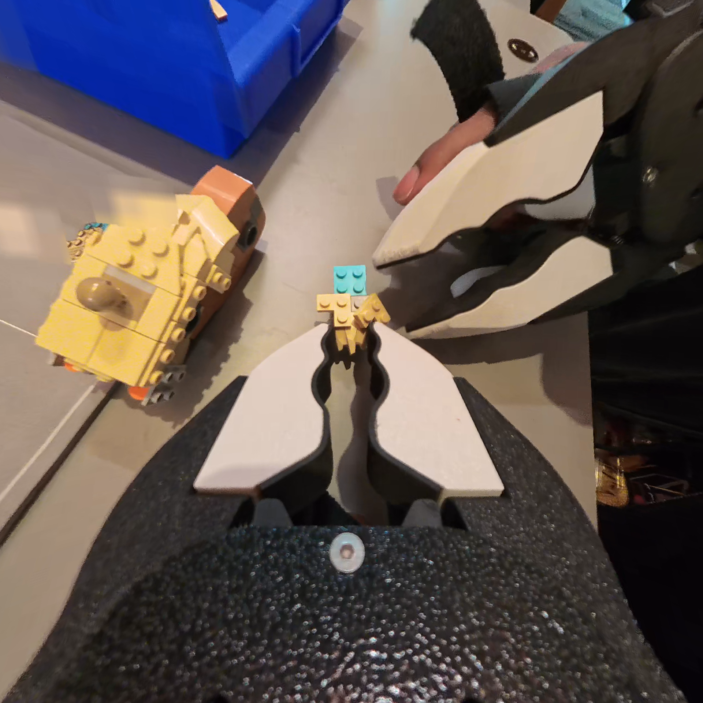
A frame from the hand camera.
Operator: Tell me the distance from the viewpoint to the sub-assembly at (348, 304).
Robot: 5 inches
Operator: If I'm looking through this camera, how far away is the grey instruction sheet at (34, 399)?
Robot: 5 inches
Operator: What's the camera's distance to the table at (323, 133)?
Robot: 8 inches
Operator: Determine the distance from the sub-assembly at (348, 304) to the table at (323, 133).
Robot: 6 inches
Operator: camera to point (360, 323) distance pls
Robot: 5 inches
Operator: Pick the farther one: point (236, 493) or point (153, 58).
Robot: point (153, 58)
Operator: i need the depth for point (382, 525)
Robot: 5 inches
